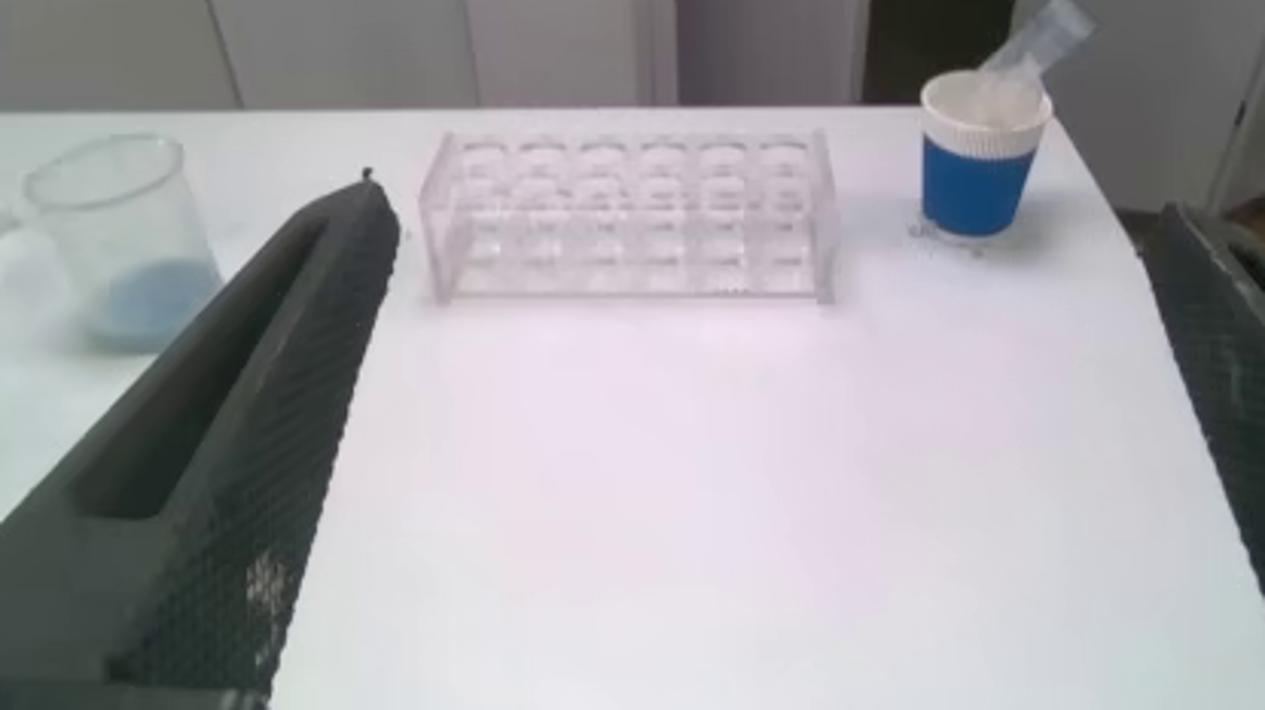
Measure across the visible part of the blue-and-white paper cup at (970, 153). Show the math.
True size ≈ 6.4 cm
Edges: (925, 153), (1034, 153)
Apparent size = 1034 − 925 = 109 px
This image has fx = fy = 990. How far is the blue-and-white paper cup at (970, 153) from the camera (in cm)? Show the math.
Depth = focal length × true size ÷ apparent size = 990 × 6.4 ÷ 109 = 58.1 cm
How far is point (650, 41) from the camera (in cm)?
125.4
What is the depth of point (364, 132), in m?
0.770
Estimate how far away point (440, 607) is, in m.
0.428
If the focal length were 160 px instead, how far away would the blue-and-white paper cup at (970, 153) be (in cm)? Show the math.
Depth = focal length × true size ÷ apparent size = 160 × 6.4 ÷ 109 = 9.4 cm
